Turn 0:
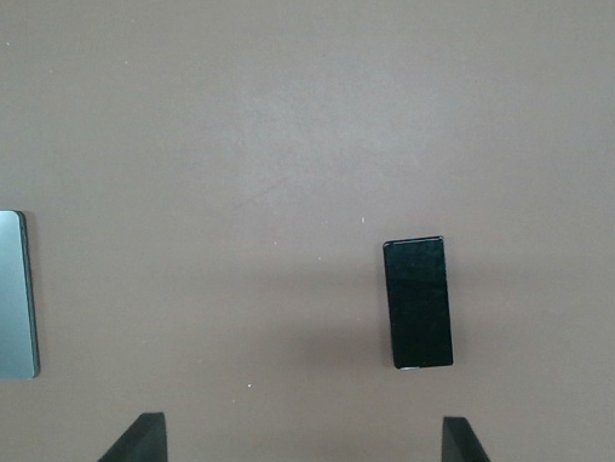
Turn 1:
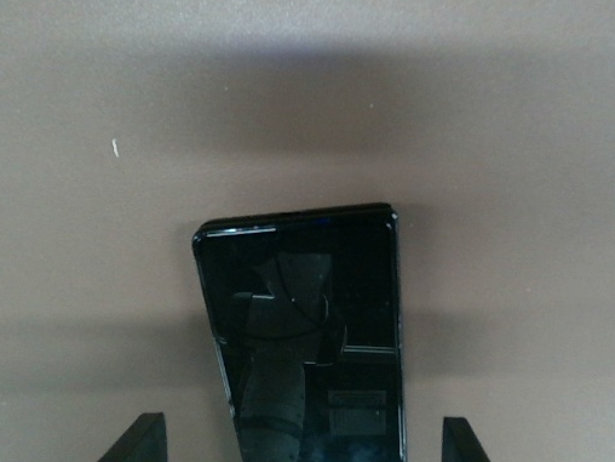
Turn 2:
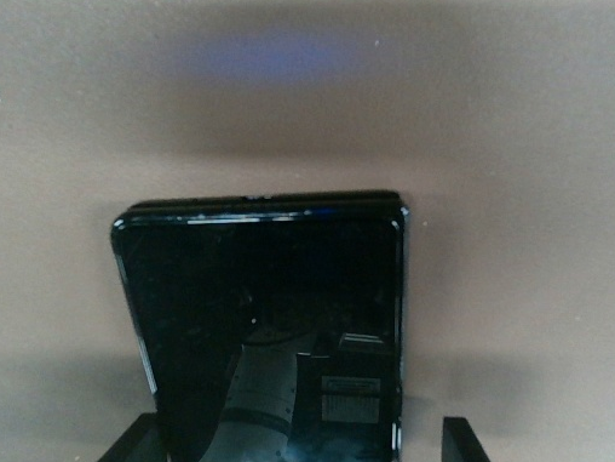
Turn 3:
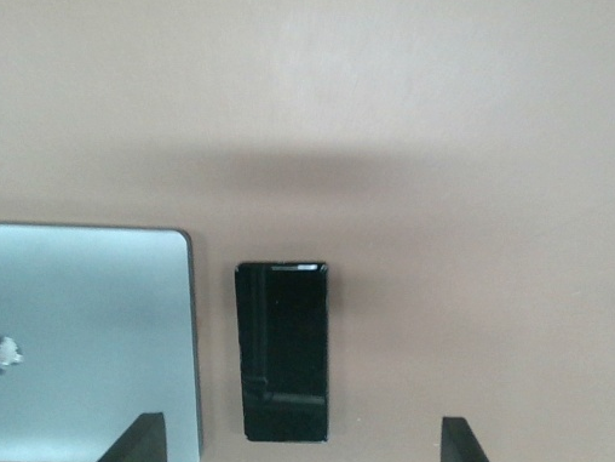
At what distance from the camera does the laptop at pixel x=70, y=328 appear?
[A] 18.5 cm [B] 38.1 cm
[B]
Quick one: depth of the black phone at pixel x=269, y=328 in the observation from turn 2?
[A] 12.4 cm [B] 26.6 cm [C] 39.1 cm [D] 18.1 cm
[A]
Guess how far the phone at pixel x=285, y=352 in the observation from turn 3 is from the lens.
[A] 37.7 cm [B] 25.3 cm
[A]
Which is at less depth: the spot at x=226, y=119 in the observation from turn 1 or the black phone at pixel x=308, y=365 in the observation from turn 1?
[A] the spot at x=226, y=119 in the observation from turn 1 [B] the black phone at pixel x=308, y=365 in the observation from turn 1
[A]
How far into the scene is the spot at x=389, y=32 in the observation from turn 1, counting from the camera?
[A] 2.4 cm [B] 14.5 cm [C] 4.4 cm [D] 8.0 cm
[B]
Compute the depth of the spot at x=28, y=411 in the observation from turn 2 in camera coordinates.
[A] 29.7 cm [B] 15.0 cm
[B]
